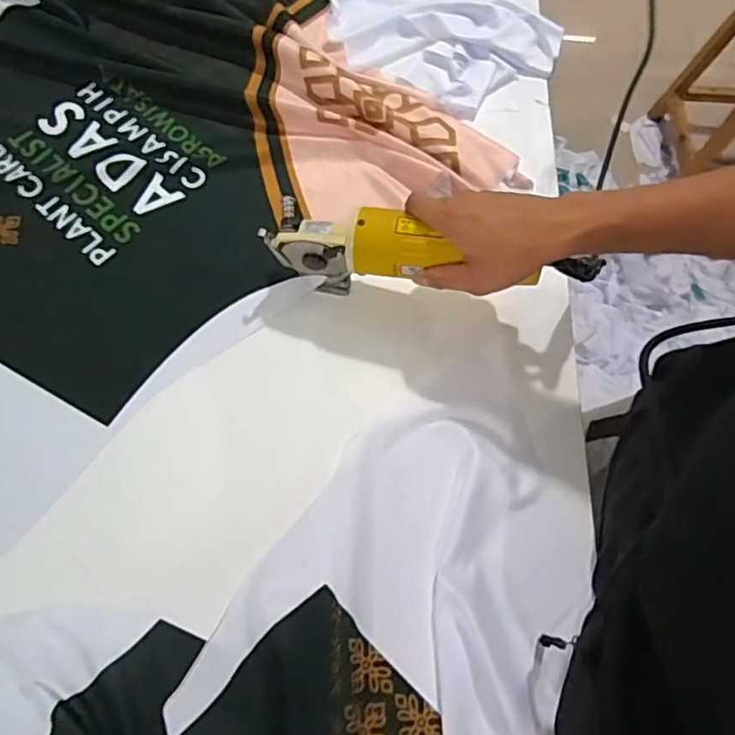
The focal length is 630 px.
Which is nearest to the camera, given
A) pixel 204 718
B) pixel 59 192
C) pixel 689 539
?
pixel 689 539

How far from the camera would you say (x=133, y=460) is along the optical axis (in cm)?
57.1

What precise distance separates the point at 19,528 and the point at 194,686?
0.652 ft

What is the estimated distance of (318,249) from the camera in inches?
22.18

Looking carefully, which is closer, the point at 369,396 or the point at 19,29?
the point at 369,396

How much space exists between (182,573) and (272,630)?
90 mm

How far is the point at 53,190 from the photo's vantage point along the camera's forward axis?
2.155 feet

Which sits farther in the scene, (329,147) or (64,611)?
(329,147)

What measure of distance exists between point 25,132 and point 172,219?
20.5 cm

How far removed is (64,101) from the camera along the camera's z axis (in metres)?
0.70

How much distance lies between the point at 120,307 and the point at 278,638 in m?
0.34

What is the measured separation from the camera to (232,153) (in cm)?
67.3

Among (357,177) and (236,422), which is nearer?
(236,422)

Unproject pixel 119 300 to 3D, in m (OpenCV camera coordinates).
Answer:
(-0.244, -0.068, 0.620)

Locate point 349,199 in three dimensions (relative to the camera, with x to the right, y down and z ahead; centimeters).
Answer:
(-1.9, -18.3, 66.4)

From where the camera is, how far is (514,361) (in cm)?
59.3

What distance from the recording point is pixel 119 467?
0.57m

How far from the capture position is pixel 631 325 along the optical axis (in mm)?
1436

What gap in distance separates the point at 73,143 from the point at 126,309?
217mm

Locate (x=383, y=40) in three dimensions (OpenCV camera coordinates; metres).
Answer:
(0.019, -0.396, 0.726)

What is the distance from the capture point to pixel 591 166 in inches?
66.50

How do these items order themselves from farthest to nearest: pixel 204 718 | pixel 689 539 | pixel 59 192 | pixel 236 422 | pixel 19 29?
pixel 19 29 > pixel 59 192 > pixel 236 422 > pixel 204 718 > pixel 689 539

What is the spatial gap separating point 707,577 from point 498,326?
11.87 inches
